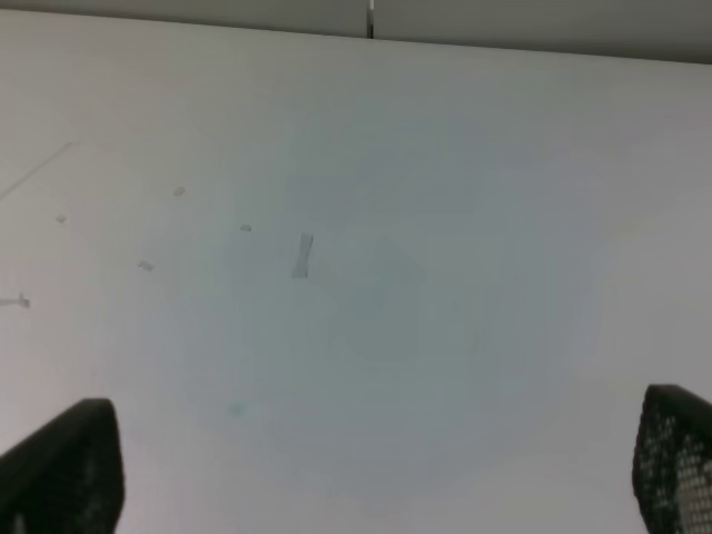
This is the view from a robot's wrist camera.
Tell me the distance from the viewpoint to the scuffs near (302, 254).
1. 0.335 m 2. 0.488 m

2

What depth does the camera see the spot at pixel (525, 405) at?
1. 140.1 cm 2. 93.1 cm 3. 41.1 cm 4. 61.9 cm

3

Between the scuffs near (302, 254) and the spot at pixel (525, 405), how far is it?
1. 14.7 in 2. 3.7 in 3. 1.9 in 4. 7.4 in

4

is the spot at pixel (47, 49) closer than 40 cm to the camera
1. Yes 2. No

2

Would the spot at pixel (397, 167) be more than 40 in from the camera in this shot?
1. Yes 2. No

2

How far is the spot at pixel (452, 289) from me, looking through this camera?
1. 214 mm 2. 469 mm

2

